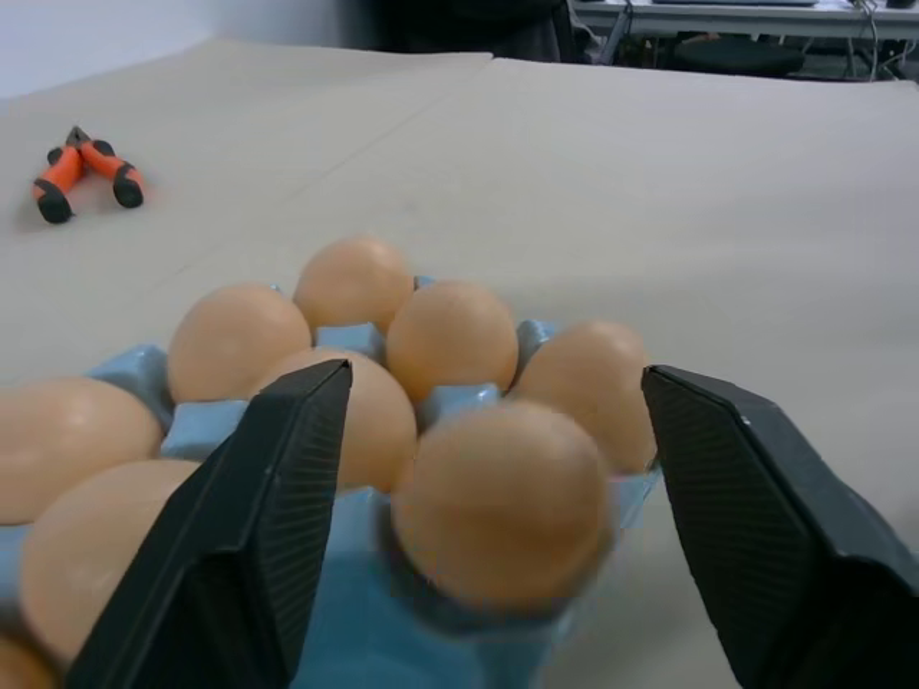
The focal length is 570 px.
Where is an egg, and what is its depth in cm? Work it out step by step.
Pixel: (244, 326)
Opposite edges: (169, 388), (285, 299)
Apparent size = √((285 - 169)² + (388 - 299)²) = 146 px
Physical size ≈ 4.4 cm
Distance = focal length · physical size / apparent size = 570 · 4.4 / 146 = 17.2 cm
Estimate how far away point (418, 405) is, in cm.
16.5
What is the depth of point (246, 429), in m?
0.072
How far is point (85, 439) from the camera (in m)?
0.148
